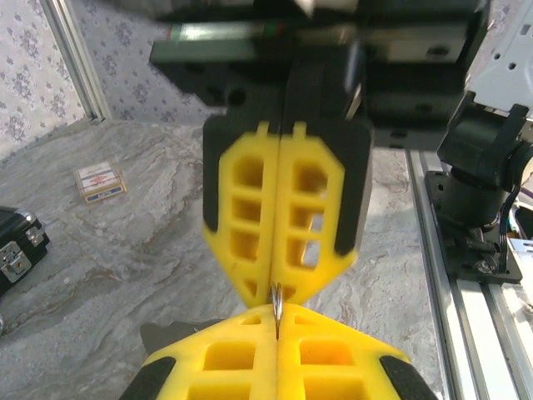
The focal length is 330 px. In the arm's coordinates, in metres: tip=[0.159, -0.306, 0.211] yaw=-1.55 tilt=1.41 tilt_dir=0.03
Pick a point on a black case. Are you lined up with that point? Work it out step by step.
Black case: at (25, 239)
Spot straight below the gripper: below the image
Error right in the image ~ -0.285 m
Error up in the image ~ 0.210 m
Image right, in the arm's axes = (cos(yaw), sin(yaw)) = (cos(-1.55), sin(-1.55)) = (0.021, -1.000)
Image up, in the arm's axes = (-sin(yaw), cos(yaw)) = (1.000, 0.021)
Move = error right * image right + error up * image up = -0.285 * (0.021, -1.000) + 0.210 * (1.000, 0.021) = (0.204, 0.289) m
New position = tip + move = (0.159, -0.306) + (0.204, 0.289) = (0.363, -0.017) m
Distance to move = sqrt(0.204**2 + 0.289**2) = 0.354 m
Lined up (within 0.02 m)? 0.354 >= 0.02, so no
